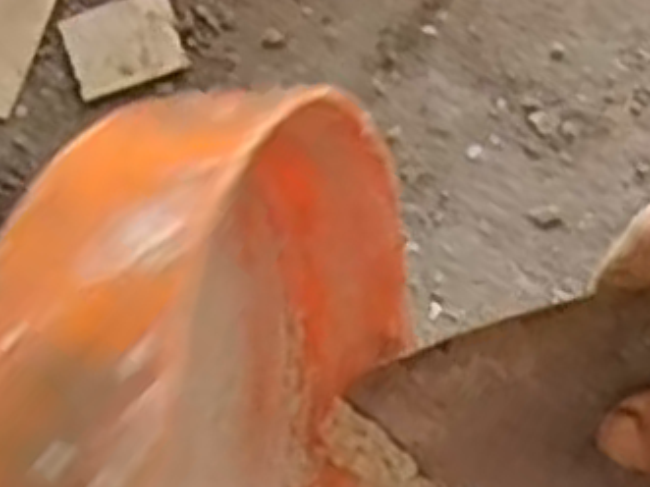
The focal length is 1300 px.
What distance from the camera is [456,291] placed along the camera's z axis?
1422 millimetres

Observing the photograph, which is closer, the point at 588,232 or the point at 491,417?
the point at 491,417

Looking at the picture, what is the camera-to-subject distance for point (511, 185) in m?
1.440

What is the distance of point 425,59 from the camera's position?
1.517 meters

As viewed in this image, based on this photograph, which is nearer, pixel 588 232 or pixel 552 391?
pixel 552 391

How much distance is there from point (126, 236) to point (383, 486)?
0.632 ft

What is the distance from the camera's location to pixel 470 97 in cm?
149.1

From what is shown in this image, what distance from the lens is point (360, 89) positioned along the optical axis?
1531 mm

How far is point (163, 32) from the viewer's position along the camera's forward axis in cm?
153.8

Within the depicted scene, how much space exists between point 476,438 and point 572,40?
1.146 m

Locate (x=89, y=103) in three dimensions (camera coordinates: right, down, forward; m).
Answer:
(-0.272, -0.164, 1.531)

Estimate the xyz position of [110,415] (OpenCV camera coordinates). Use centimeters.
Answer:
(-3.7, 3.0, 23.5)

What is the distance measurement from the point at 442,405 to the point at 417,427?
0.012 m

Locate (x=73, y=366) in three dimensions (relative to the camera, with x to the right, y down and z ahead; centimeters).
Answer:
(-4.5, 2.2, 24.1)

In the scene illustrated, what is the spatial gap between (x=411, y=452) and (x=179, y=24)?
3.908ft

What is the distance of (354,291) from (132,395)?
0.187 metres

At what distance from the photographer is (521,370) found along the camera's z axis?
15.65 inches

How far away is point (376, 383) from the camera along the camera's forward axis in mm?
418

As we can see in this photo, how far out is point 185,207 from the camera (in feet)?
0.846

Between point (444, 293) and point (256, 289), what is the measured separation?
1033mm
